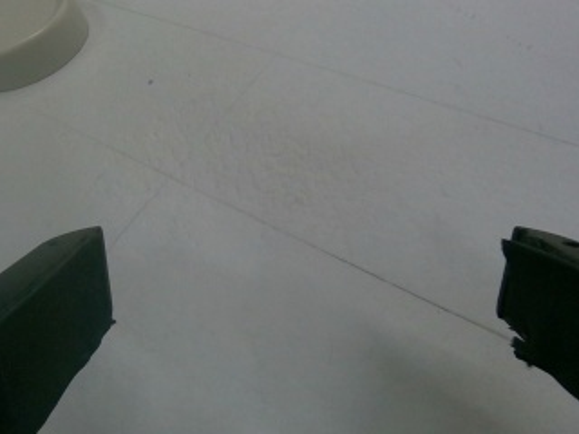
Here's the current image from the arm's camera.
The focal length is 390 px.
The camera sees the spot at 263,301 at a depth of fourteen centimetres.
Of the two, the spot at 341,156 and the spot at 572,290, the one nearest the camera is the spot at 572,290.
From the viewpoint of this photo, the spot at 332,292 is fourteen centimetres away.
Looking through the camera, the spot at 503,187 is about sixteen centimetres away.
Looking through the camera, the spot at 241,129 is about eighteen centimetres away.
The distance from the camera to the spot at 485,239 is fifteen centimetres.
